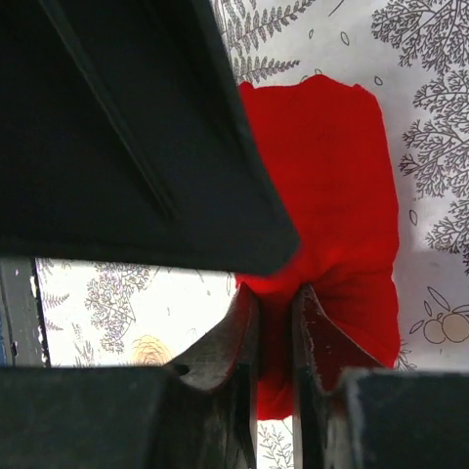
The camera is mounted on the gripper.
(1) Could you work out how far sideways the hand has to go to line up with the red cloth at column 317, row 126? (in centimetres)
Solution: 1.2 cm right
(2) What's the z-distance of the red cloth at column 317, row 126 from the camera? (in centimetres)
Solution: 12.3 cm
